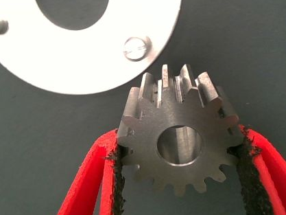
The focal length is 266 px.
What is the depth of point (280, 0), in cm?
17.0
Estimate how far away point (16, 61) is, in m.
0.17
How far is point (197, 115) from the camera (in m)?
0.08
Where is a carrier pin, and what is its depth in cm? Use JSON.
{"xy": [137, 48], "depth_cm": 16.2}
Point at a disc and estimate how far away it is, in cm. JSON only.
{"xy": [16, 51], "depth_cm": 17.1}
